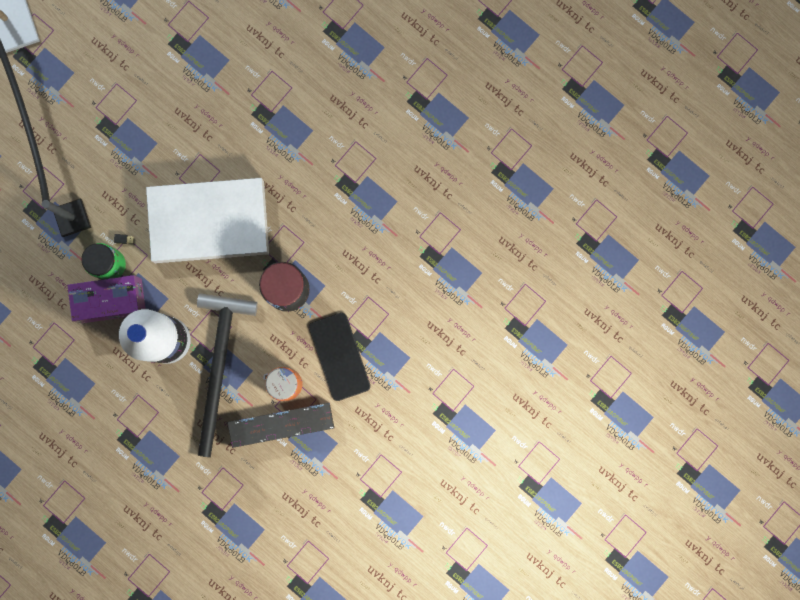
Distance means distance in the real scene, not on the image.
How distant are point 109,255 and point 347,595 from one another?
76.3cm

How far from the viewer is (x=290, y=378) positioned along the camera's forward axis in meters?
2.530

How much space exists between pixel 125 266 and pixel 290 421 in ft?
1.405

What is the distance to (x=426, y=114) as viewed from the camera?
2677 mm

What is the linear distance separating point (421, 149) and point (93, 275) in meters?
0.654

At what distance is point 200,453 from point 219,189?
491 mm

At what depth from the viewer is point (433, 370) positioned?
2.644 meters

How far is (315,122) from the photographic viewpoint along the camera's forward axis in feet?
8.781

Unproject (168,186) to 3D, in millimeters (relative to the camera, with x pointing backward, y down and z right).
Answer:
(-2624, -211, -431)

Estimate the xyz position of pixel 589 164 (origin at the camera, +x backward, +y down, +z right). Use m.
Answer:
(-2.670, -0.256, 0.359)

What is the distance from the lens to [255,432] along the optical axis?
2601 millimetres

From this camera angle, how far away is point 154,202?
2622 millimetres

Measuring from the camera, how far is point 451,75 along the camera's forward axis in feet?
8.798

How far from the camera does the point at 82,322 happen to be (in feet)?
8.632
